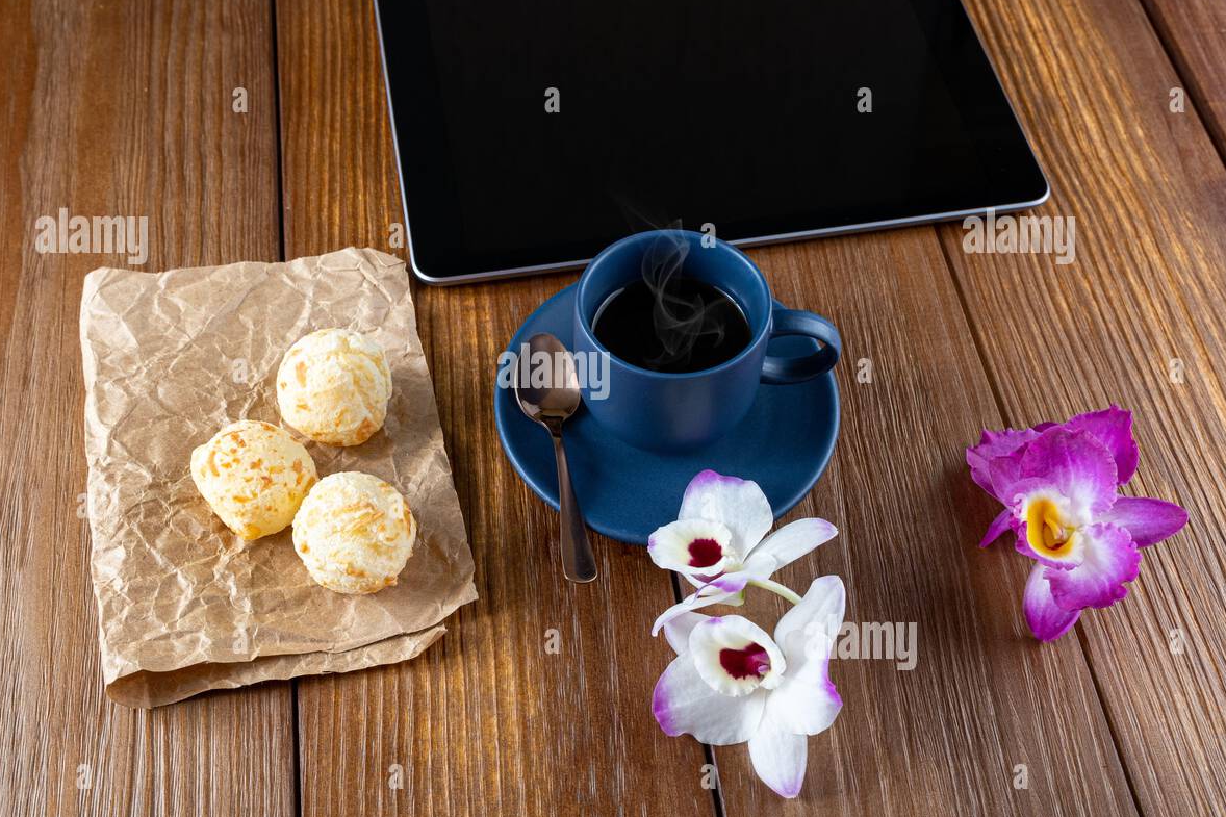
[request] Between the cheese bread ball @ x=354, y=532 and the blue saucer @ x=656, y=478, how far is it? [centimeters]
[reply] About 11.9 cm, straight-line.
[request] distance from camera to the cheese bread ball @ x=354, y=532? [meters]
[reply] 0.603 m.
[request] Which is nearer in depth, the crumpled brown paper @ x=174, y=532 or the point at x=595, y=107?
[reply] Closer: the crumpled brown paper @ x=174, y=532
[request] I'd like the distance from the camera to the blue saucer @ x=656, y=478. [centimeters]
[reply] 64.2 cm.
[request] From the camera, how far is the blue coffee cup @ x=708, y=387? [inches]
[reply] 23.6 in.
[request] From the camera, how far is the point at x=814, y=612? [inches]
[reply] The point at x=814, y=612 sits about 23.2 in away.
